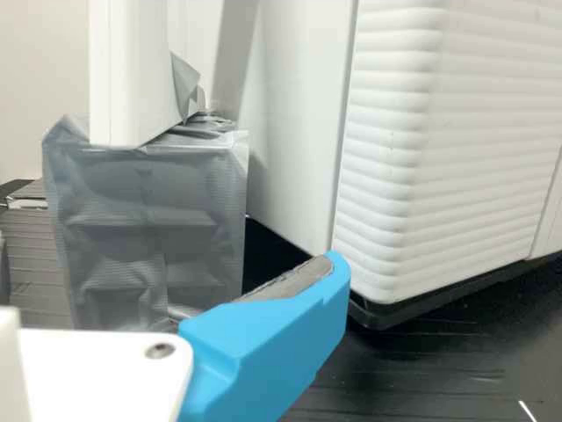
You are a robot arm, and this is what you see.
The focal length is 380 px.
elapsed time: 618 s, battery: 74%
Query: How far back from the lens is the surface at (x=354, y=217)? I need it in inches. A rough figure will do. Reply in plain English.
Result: Roughly 7 inches.
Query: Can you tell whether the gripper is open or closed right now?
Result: Can't tell; only one finger is clearly visible
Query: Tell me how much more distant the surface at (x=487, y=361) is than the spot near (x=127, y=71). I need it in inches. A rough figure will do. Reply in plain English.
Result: That's about 2 inches.
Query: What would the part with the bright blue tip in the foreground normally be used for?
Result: Gripping and holding objects
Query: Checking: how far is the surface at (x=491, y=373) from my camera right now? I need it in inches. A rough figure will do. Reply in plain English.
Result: Estimated at 8 inches.
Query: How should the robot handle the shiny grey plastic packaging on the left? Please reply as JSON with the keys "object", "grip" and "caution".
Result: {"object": "shiny grey plastic packaging", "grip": "gentle pinch on a loose edge", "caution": "avoid tearing or puncturing the thin plastic"}
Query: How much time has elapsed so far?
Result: 618 s
